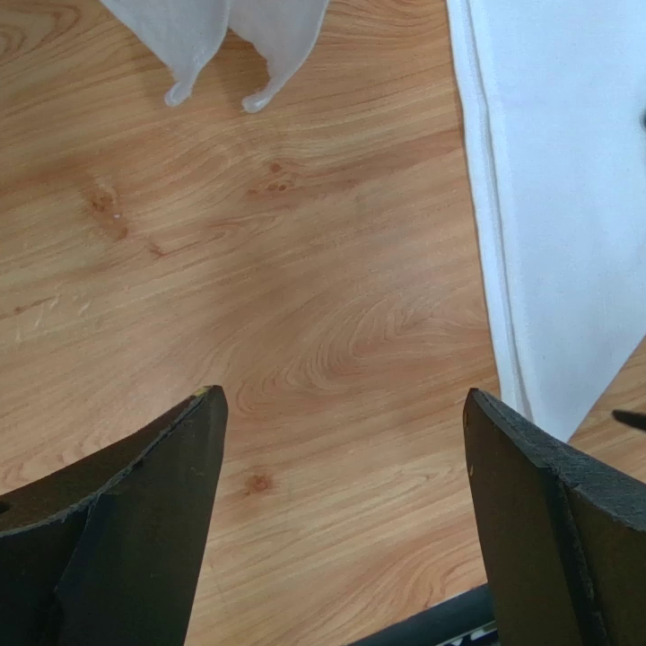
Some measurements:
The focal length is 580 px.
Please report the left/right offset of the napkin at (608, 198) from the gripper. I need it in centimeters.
right by 16.0 centimeters
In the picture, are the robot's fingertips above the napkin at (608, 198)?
no
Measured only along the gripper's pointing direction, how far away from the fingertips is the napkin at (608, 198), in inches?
8.3 inches
